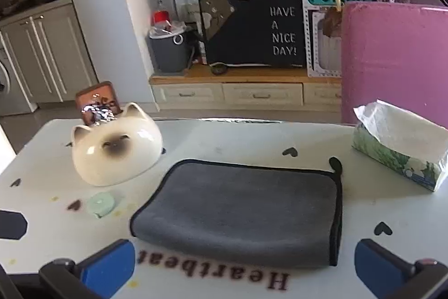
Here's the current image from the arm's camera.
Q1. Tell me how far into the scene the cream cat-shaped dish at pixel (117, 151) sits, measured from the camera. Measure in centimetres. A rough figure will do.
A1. 56 centimetres.

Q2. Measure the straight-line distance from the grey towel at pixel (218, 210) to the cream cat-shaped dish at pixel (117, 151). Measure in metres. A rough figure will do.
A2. 0.21 metres.

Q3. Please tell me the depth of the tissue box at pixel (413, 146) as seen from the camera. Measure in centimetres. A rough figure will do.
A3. 47 centimetres.

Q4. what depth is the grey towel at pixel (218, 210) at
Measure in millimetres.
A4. 502 millimetres.

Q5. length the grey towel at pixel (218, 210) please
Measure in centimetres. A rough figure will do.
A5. 30 centimetres.

